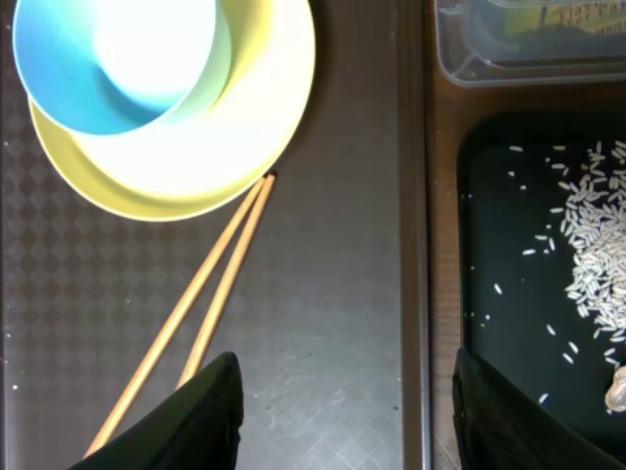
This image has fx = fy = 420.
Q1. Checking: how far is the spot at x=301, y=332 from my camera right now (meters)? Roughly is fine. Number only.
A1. 0.25

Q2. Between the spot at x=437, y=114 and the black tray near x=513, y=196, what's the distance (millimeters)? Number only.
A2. 62

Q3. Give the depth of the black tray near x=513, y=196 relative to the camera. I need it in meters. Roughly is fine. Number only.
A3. 0.22

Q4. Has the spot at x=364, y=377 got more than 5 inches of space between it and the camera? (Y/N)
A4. Y

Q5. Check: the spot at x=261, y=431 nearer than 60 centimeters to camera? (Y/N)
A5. Y

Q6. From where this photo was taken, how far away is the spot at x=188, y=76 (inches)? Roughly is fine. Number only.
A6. 11

